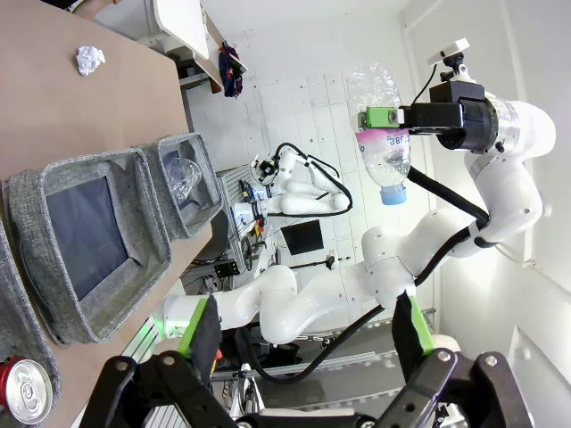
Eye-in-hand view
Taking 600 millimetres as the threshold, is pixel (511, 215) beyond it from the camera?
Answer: No.
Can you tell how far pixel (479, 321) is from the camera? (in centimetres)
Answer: ~256.2 centimetres.
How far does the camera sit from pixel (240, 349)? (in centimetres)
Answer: ~247.5 centimetres.
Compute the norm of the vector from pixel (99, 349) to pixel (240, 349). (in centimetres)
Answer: ~223.8 centimetres.
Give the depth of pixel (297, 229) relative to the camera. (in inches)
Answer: ~114.8 inches.
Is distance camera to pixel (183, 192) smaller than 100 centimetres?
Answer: Yes.
